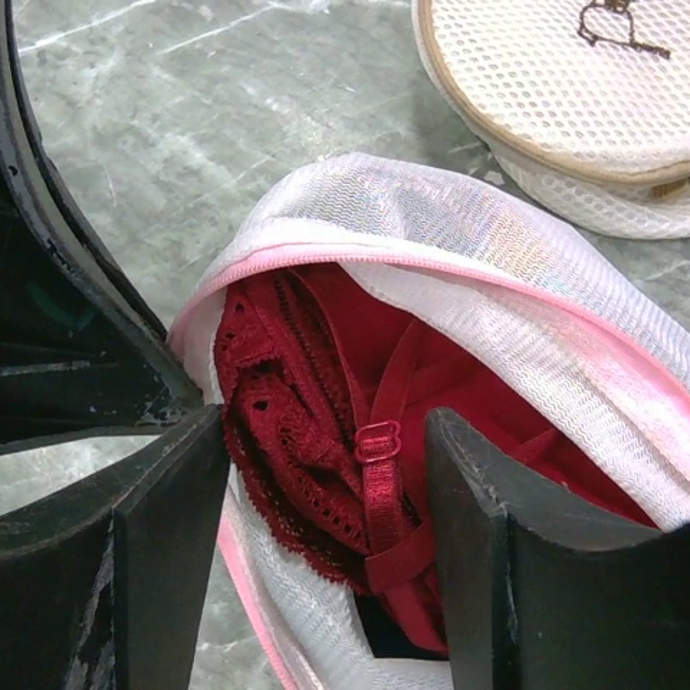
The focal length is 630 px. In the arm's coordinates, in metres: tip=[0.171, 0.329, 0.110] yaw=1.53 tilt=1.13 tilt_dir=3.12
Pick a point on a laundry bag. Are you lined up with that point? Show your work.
Laundry bag: pixel (647, 107)
Going straight down, the gripper lands at: (330, 424)
Gap right in the picture: about 0.117 m
Gap up in the picture: about 0.129 m
Picture right, in the arm's axes = (cos(yaw), sin(yaw)) = (cos(1.53), sin(1.53)) = (0.041, 0.999)
Picture up, in the arm's axes = (-sin(yaw), cos(yaw)) = (-0.999, 0.041)
Move = gap right * picture right + gap up * picture up = 0.117 * (0.041, 0.999) + 0.129 * (-0.999, 0.041) = (-0.124, 0.122) m
Target = tip + move = (0.171, 0.329) + (-0.124, 0.122) = (0.047, 0.451) m
Length of the move = sqrt((-0.124)^2 + 0.122^2) = 0.174 m
Lined up (within 0.02 m)? 0.174 >= 0.02, so no
